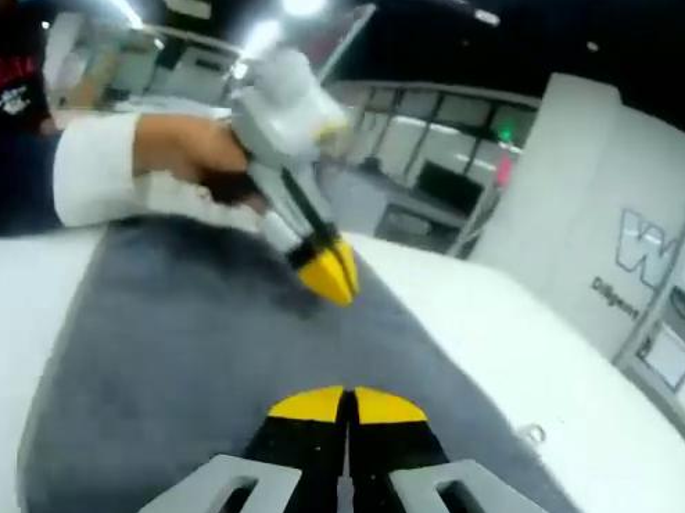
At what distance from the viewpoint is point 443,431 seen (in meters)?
0.183

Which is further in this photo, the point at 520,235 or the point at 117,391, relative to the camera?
the point at 520,235

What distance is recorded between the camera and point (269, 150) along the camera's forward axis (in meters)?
0.188

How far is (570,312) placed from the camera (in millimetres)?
2103

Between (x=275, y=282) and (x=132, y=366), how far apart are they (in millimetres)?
174

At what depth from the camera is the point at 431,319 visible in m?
0.375

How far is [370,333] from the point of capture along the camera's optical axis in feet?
0.904

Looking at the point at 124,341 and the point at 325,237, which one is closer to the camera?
the point at 124,341

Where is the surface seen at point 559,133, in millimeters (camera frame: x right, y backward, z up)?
(2065, -2050, 1158)

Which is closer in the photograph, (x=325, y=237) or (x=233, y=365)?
(x=233, y=365)

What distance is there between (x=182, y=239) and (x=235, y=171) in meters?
0.130

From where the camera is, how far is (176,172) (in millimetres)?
221

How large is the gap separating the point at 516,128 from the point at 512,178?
1.046 meters

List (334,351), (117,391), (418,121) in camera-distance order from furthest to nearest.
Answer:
(418,121), (334,351), (117,391)

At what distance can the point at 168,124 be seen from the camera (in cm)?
19.4

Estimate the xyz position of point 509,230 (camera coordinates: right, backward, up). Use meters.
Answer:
(1.648, -2.565, 0.250)

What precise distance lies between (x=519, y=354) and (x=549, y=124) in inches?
111.70

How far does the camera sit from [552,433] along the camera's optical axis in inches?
8.66

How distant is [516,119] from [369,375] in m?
3.921

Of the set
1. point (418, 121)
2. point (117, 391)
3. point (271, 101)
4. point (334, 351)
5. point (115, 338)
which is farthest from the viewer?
point (418, 121)

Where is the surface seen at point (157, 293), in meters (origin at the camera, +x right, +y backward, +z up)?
(-0.144, -0.195, -0.029)

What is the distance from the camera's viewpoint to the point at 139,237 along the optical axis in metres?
0.244

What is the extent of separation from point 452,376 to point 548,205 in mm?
2745
